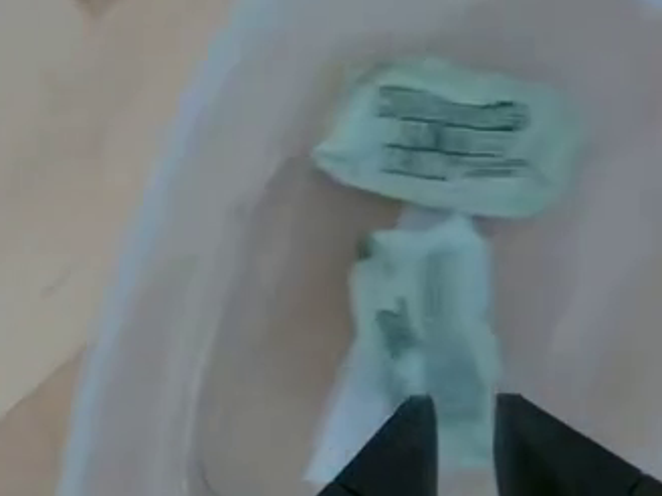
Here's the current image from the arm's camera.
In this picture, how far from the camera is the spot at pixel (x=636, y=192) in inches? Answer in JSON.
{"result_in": 5.8}
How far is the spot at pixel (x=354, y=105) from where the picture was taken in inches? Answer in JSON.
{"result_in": 5.4}
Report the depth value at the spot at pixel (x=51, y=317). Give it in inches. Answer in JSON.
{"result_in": 5.8}
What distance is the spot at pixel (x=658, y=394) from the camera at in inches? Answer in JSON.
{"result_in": 5.9}
